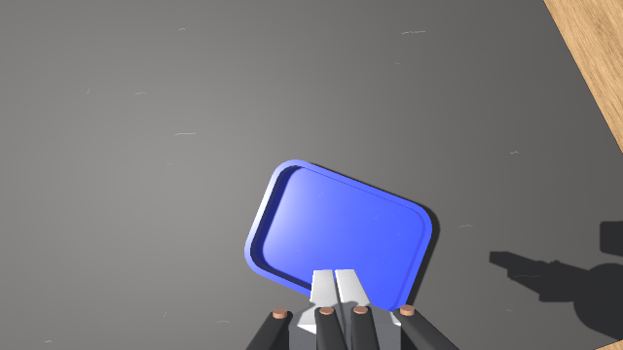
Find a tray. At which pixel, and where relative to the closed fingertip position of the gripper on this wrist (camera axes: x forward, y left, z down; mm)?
[337, 233], offset (292, -21, 23)

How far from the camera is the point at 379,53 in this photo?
476 millimetres

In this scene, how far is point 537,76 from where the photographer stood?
45.0 cm

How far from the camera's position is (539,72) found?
450 millimetres

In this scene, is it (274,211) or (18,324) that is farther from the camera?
(18,324)

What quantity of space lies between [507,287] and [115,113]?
0.54 m

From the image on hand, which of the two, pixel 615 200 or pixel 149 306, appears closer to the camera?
pixel 615 200

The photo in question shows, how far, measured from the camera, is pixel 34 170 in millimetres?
524

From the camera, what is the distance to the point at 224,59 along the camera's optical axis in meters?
0.50

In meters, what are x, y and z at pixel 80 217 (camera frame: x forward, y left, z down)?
(0.510, 0.307, 0.056)

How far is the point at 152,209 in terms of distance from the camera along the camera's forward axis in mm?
498

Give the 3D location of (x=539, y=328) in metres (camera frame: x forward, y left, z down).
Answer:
(0.429, -0.255, 0.171)

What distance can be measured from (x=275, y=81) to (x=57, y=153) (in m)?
0.31

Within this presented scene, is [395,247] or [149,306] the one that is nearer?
[395,247]

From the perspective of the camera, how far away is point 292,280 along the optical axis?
1.481ft

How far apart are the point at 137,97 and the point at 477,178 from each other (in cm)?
44.4

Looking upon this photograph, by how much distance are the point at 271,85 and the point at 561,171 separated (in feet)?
1.18

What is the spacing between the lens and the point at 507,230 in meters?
0.44
